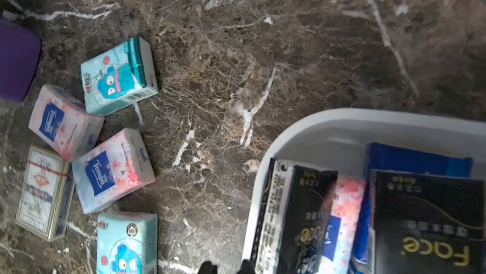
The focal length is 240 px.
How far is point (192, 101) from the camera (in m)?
0.234
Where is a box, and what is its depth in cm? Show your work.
Location: (127, 231)
Endpoints: (97, 257), (156, 259)
Size in the image = sqrt((156 - 97)**2 + (259 - 257)**2) = 59 px
True size ~ 5.5 cm
Depth = focal length * true size / size in the image = 240 * 5.5 / 59 = 22.4 cm
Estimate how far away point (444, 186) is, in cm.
12.2
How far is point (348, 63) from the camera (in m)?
0.192
